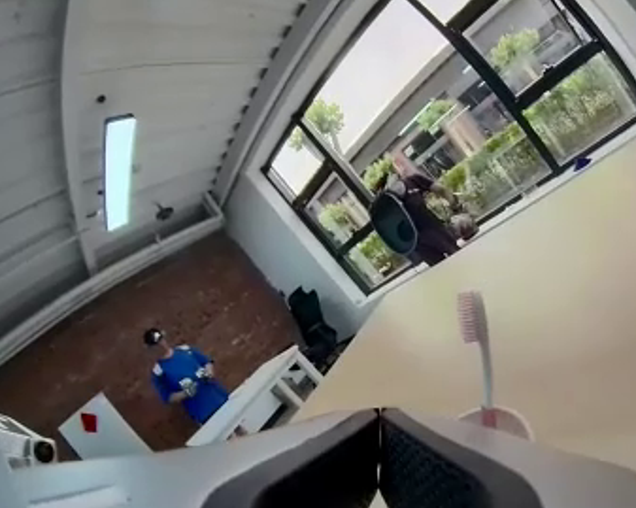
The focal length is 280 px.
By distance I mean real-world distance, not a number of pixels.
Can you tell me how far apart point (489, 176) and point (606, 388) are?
8.112 ft

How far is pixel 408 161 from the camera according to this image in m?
2.560

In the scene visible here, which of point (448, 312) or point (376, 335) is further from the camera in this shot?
point (376, 335)

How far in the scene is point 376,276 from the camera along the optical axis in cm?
346.0

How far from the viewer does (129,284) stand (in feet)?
10.495

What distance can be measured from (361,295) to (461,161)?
194.8 centimetres

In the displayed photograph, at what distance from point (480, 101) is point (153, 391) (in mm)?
4173

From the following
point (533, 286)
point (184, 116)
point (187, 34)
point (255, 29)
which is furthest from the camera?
point (184, 116)

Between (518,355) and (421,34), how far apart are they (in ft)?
8.740

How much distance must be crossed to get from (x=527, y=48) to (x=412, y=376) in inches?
98.56

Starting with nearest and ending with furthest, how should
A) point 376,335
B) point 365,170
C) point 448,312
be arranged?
point 448,312 < point 376,335 < point 365,170

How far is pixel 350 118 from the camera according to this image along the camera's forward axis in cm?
272.5

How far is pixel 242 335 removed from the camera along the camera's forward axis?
140.73 inches

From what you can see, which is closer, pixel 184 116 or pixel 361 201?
pixel 184 116

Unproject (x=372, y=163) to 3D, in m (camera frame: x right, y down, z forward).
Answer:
(0.530, -0.925, 2.796)

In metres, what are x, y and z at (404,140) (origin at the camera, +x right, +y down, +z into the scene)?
(0.777, -1.077, 2.500)

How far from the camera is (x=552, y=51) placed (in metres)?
1.422

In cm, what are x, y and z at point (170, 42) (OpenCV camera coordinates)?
(-104.2, -139.3, 165.3)

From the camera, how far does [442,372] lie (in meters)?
0.365

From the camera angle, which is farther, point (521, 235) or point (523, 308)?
point (521, 235)

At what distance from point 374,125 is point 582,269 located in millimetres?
2661

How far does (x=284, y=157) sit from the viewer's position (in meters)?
3.448

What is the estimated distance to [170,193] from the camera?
10.503 feet
